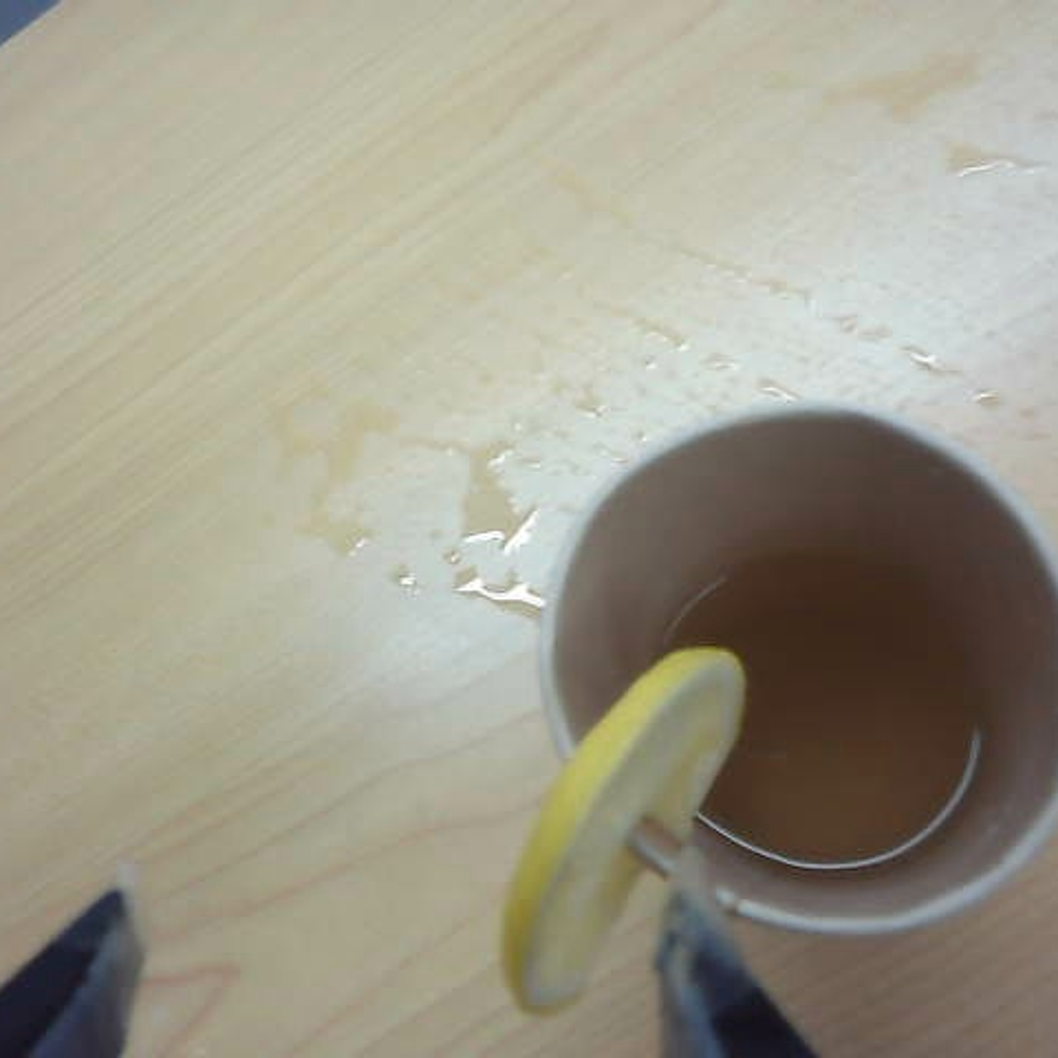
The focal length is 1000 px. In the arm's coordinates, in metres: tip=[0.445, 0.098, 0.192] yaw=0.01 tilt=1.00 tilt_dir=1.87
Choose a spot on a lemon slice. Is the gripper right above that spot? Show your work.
Lemon slice: at (620, 849)
Going straight down, the gripper lands at: (509, 947)
Gap right in the picture ~ 0.009 m
Gap up in the picture ~ 0.013 m
Picture right, in the arm's axes = (cos(yaw), sin(yaw)) = (cos(0.01), sin(0.01)) = (1.000, 0.010)
Picture up, in the arm's axes = (-sin(yaw), cos(yaw)) = (-0.010, 1.000)
Move = gap right * picture right + gap up * picture up = 0.009 * (1.000, 0.010) + 0.013 * (-0.010, 1.000) = (0.009, 0.013) m
New position = tip + move = (0.445, 0.098) + (0.009, 0.013) = (0.454, 0.111) m
Length of the move = sqrt(0.009**2 + 0.013**2) = 0.016 m
Lined up (within 0.02 m)? 0.016 < 0.02, so yes
